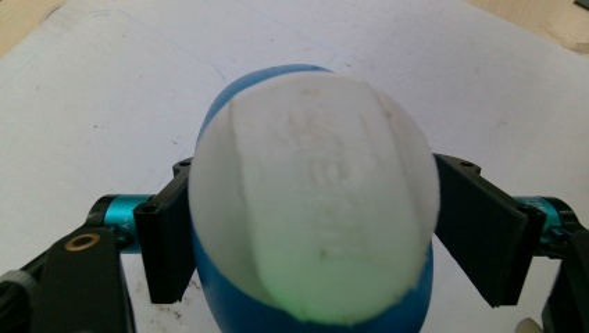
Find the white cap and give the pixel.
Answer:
(313, 208)

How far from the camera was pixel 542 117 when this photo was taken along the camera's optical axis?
245 millimetres

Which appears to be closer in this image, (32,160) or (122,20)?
(32,160)

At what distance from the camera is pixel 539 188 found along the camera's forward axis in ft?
0.745

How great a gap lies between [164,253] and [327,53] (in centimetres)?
23.8

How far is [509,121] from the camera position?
24.4 cm

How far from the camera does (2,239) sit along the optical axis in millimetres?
223

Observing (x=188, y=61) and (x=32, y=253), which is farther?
(x=188, y=61)

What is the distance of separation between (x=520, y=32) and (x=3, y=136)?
457 mm

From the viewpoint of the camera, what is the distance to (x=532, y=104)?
9.78 inches

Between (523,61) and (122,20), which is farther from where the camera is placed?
(122,20)

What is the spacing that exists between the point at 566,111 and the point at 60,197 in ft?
1.350

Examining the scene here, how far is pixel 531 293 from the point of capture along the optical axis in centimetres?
20.5

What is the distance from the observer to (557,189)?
22.7cm

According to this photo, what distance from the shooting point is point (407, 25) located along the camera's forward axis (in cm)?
27.6

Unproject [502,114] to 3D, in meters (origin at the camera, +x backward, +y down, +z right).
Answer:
(-0.246, -0.043, 0.171)

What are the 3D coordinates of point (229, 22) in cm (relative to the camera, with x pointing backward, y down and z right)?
(-28.1, -13.5, -6.1)

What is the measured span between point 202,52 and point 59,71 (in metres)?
0.130
